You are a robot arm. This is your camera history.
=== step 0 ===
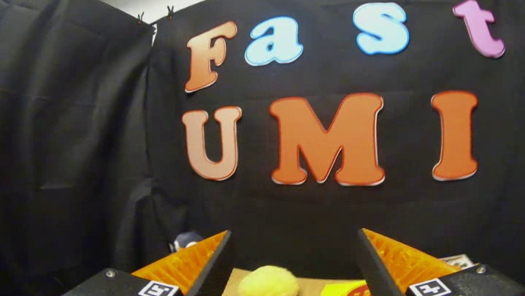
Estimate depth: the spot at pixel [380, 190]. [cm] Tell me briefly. Close to 68.9 cm.
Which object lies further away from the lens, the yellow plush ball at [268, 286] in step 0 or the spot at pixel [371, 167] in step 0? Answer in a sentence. The spot at pixel [371, 167] in step 0 is more distant.
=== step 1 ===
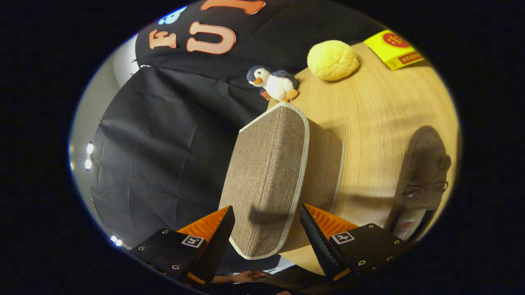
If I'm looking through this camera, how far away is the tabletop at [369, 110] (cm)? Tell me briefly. Approximately 22.6 cm.
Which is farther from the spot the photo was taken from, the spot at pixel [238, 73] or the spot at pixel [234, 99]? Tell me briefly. The spot at pixel [234, 99], I'd say.
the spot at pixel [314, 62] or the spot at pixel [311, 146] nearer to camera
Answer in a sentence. The spot at pixel [311, 146] is nearer.
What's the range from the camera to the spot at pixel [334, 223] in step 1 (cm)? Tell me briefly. Estimated at 9.3 cm.
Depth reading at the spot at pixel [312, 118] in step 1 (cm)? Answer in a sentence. The depth is 39.1 cm.
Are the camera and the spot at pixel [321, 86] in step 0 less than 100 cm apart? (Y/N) Y
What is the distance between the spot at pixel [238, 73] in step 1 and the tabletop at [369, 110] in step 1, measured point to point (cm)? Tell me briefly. Somewhere around 83.0 cm.
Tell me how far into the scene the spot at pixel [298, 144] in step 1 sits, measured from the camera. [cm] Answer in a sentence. The depth is 17.6 cm.
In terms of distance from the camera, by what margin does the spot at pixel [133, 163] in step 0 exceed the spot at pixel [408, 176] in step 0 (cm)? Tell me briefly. Approximately 40.2 cm.
